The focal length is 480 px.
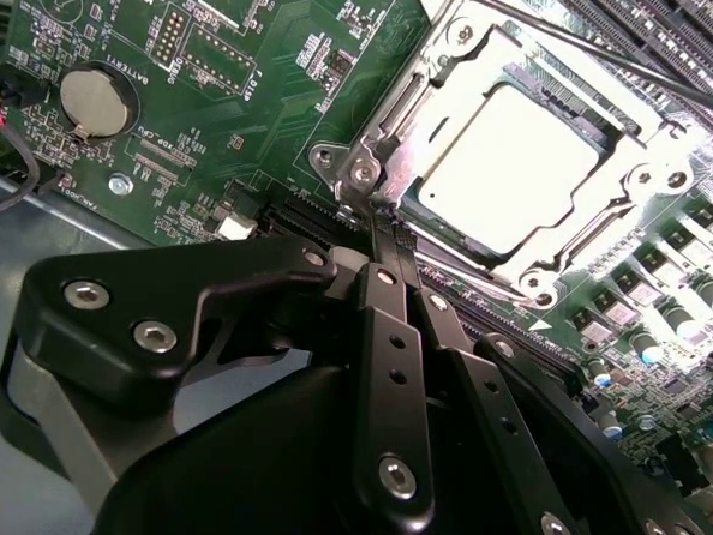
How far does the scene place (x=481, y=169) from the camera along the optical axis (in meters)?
0.141

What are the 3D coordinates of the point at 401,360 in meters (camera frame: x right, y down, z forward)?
(0.008, 0.017, 0.088)

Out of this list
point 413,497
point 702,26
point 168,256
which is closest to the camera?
point 413,497

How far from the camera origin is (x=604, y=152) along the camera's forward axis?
0.139 metres

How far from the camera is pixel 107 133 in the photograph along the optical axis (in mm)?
144

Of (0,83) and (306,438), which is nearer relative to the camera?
(306,438)

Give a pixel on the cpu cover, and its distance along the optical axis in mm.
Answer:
(388, 116), 136 mm

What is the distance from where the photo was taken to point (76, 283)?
0.073 m

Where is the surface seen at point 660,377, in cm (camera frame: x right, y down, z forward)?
(12.3, 4.4, 19.2)

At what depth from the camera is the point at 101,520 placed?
0.173 feet

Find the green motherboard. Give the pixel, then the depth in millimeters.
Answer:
[267,83], 139 millimeters

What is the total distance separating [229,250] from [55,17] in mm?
96

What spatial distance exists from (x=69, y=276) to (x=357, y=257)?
74 millimetres

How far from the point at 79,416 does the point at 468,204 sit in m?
0.118

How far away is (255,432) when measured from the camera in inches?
2.74

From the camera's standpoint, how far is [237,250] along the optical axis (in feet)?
0.327

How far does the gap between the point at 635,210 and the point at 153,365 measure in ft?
0.476

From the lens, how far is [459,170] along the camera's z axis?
0.465 feet

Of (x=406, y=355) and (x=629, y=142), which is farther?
(x=629, y=142)

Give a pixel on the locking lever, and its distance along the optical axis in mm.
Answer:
[601,47], 127 mm
